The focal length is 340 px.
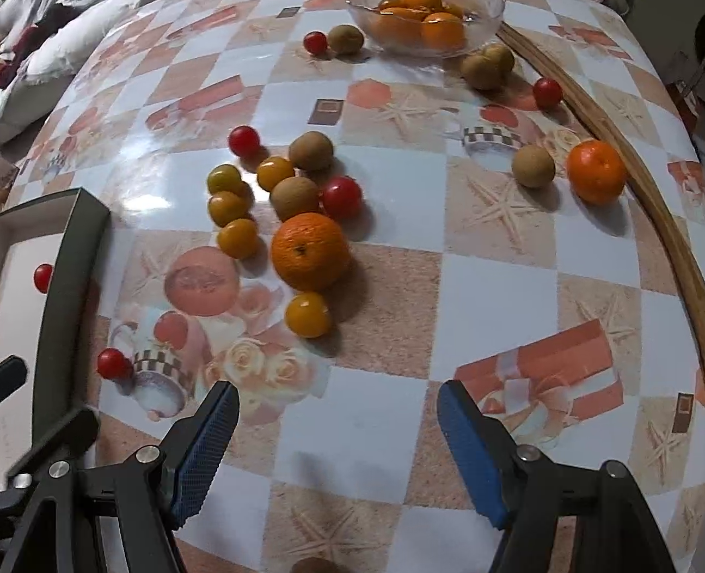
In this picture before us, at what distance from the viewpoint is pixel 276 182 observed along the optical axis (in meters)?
0.17

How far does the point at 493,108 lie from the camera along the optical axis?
0.628 feet

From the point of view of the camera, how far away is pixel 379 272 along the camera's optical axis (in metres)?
0.17

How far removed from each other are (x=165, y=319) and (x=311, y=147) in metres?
0.13

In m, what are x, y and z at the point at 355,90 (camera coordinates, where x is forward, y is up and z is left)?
(0.206, 0.138, -0.003)

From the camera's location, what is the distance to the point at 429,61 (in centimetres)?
20.9

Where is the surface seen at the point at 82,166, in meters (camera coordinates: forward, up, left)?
(0.231, 0.120, 0.259)

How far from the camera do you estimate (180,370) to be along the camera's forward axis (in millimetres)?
166

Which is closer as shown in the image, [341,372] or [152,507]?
[152,507]

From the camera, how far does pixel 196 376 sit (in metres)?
0.16

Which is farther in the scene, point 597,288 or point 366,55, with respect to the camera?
point 366,55

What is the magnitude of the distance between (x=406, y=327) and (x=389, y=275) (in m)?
0.03

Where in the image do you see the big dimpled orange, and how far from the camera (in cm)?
(311, 250), 14.4 cm

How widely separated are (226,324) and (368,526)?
13.0 cm

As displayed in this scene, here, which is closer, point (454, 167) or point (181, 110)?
point (454, 167)

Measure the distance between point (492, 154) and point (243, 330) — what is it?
177 mm

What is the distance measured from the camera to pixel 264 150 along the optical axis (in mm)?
199

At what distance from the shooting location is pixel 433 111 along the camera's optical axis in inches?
7.65
